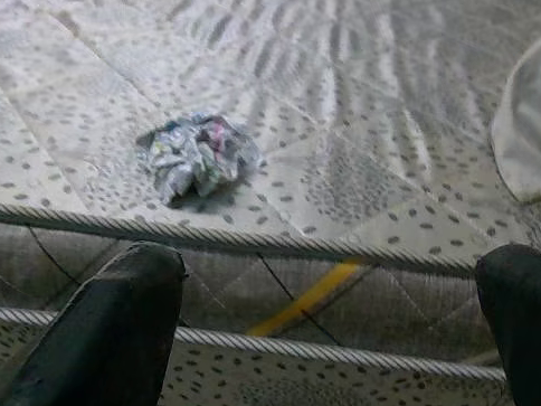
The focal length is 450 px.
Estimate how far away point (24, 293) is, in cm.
30.3
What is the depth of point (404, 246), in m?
0.293
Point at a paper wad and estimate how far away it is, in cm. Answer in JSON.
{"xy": [196, 152], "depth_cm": 30.5}
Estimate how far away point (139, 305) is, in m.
0.074
